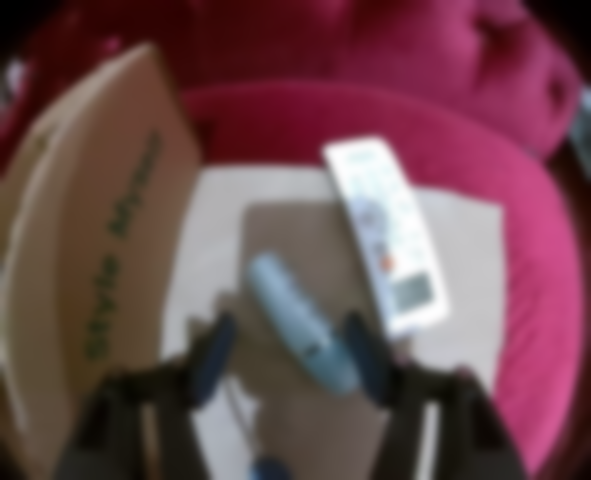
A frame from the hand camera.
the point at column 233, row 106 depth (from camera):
0.201 m.
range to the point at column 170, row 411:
0.048 m.
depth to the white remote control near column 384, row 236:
0.124 m.
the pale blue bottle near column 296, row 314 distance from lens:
0.108 m.
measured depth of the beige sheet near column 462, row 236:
0.135 m.
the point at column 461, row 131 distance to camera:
0.181 m.
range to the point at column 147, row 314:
0.116 m.
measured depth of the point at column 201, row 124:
0.191 m.
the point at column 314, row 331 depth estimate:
0.106 m.
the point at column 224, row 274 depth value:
0.142 m.
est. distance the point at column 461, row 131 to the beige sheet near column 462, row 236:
0.158 m.
